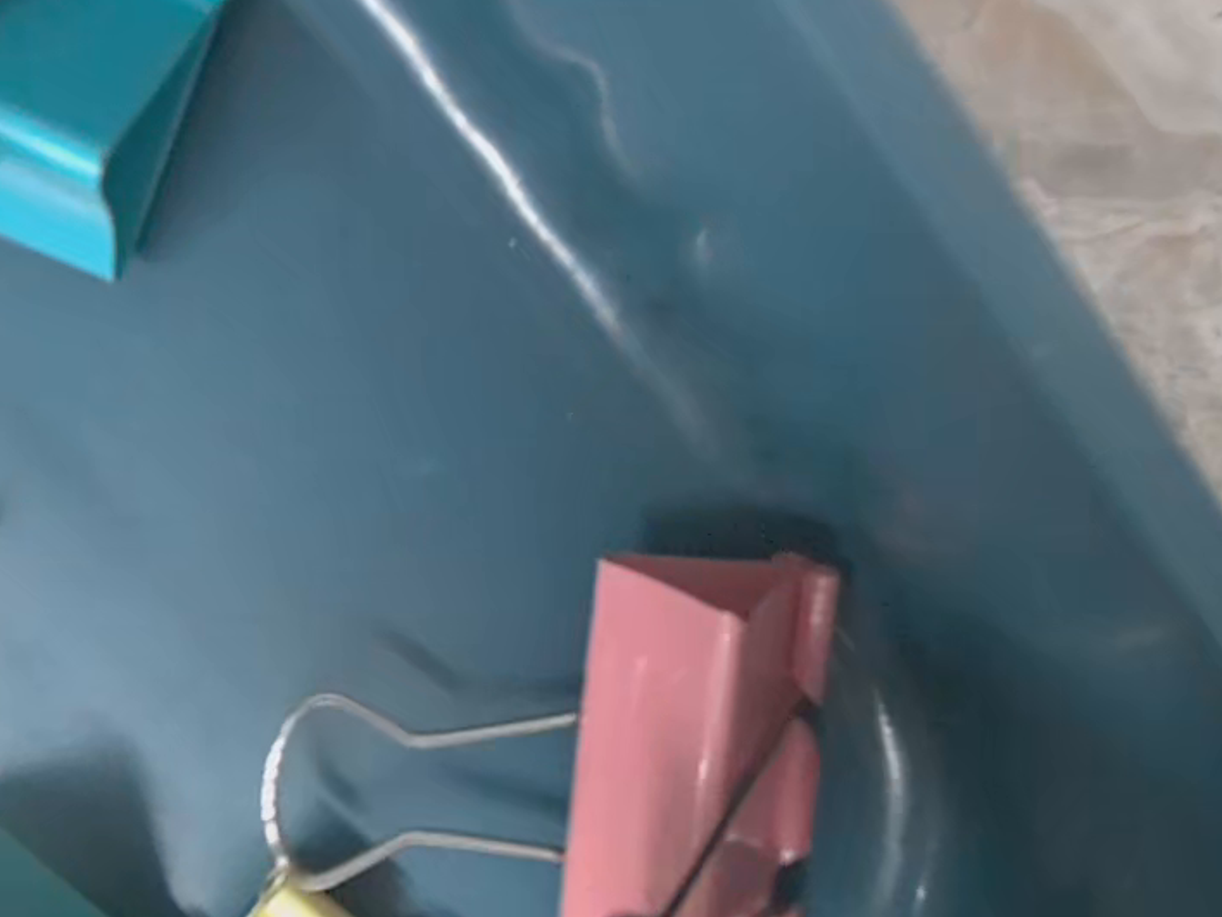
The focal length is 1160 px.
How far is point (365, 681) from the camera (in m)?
0.132
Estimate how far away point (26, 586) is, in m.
0.126
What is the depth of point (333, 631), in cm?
13.0
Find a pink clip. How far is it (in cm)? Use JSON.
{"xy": [710, 638], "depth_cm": 10.6}
